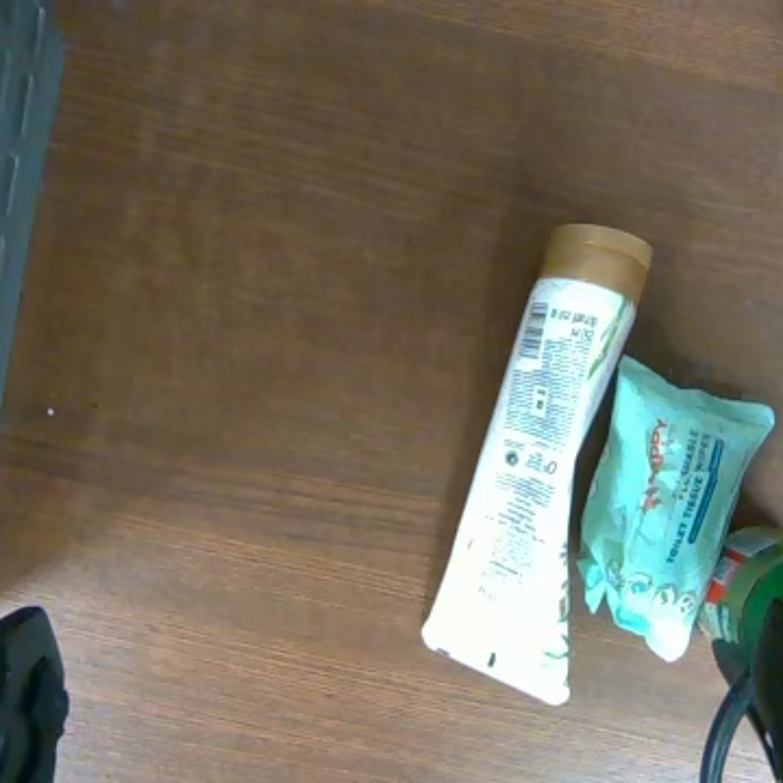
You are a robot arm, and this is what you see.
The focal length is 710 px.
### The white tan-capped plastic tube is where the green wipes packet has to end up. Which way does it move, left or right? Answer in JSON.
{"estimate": "left"}

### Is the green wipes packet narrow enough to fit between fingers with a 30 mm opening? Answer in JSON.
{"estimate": false}

